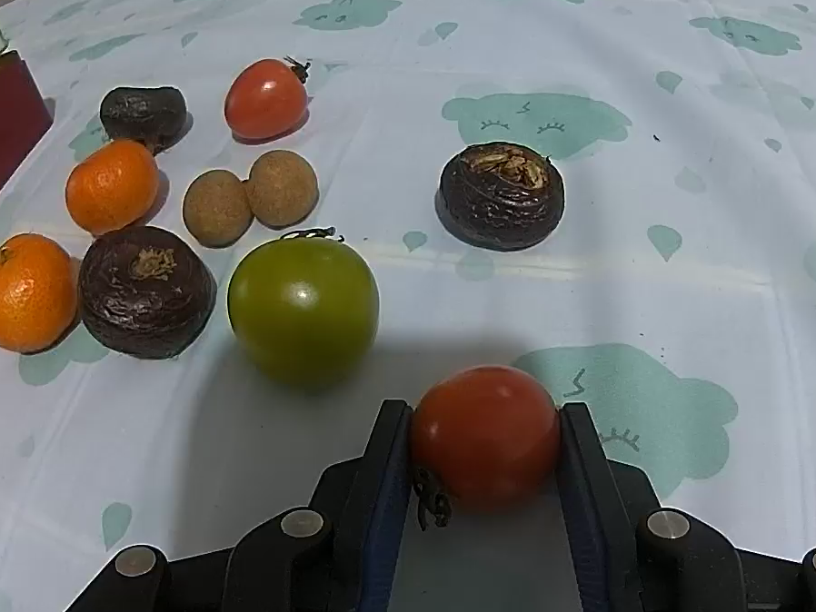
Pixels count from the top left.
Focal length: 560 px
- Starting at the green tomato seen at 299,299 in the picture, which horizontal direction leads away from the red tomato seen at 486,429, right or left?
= left
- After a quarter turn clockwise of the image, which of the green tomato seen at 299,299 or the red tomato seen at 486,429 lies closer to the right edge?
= the green tomato
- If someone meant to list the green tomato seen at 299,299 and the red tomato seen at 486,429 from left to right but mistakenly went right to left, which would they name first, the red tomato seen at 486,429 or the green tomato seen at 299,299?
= the red tomato
